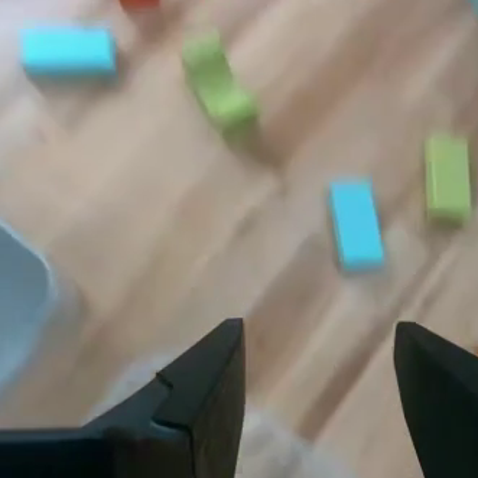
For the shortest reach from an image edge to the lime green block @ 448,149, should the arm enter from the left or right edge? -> right
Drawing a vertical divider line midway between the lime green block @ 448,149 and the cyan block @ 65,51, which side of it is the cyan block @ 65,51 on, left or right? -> left
